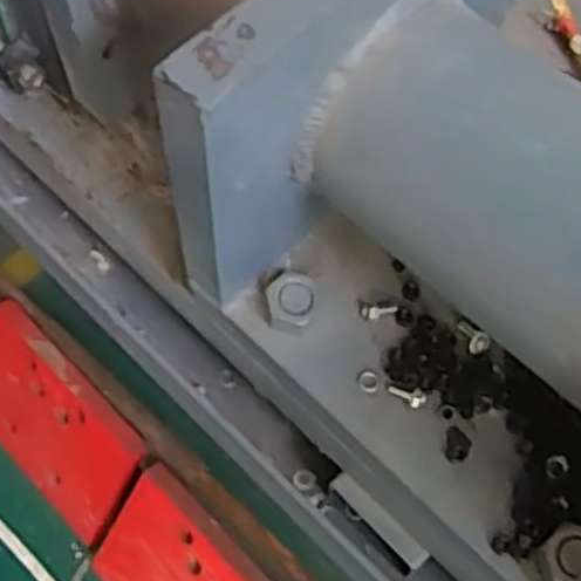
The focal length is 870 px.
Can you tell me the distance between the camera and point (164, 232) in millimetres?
477

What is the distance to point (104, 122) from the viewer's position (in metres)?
0.503

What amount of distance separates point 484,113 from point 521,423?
15.2 centimetres

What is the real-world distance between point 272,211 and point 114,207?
12.9 cm

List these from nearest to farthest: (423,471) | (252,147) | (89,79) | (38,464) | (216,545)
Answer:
(252,147) → (423,471) → (89,79) → (216,545) → (38,464)

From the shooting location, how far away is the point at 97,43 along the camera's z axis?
444 mm

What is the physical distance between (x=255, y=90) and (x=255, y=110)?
0.011m

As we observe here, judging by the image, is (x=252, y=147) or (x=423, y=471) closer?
(x=252, y=147)

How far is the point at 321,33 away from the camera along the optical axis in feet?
1.008

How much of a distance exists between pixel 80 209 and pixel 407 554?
0.260 m

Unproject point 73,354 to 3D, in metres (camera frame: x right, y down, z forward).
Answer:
(-0.274, 0.080, 1.086)

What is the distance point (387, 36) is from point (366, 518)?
243mm

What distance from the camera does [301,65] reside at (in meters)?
0.317

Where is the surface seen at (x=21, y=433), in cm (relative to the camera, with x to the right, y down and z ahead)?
(-35.9, 19.1, 114.8)

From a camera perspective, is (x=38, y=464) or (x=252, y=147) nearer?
(x=252, y=147)

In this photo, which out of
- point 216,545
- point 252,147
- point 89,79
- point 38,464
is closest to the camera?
point 252,147

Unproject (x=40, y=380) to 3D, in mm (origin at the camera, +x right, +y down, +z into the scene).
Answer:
(-312, 112, 1072)

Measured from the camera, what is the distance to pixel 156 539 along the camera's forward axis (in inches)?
39.99

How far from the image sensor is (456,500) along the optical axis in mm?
385

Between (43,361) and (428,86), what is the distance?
2.739ft

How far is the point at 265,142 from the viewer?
33.7cm

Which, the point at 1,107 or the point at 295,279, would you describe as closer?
the point at 295,279

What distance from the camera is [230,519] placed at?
99.9cm
